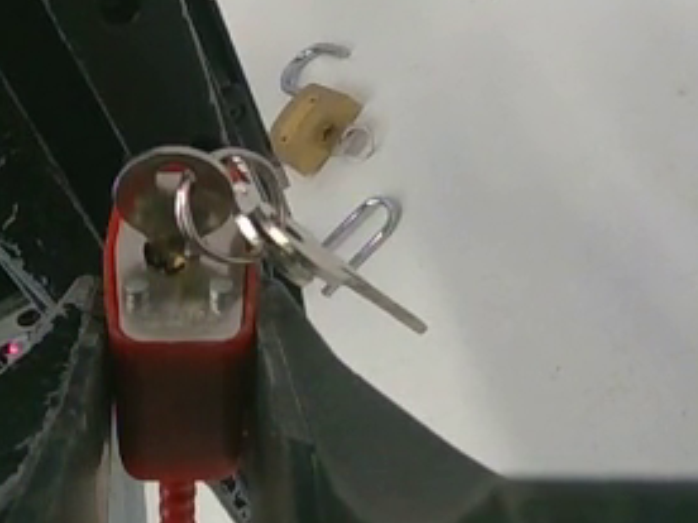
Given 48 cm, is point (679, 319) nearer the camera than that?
Yes
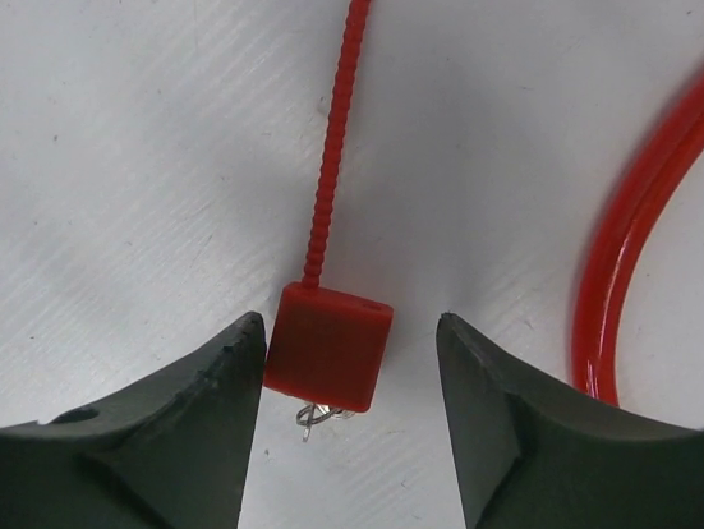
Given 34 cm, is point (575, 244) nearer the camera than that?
Yes
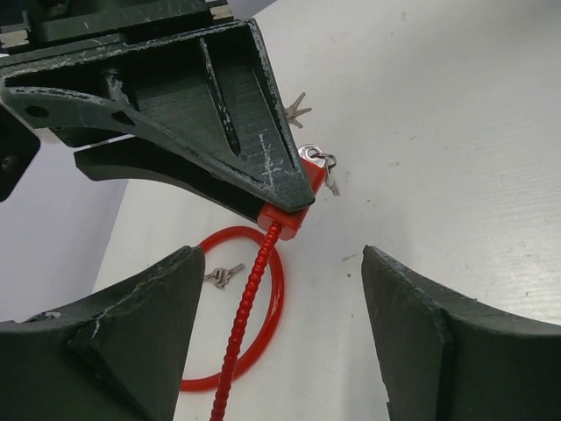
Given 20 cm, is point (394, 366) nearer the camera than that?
Yes
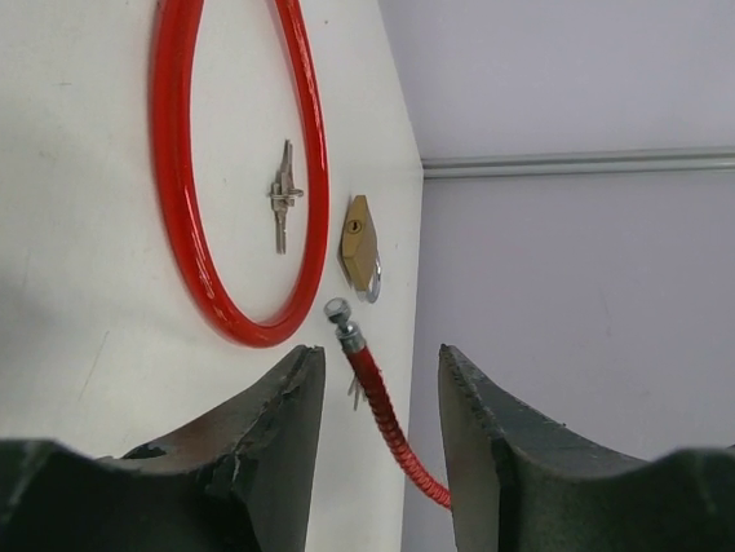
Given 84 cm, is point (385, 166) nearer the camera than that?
Yes
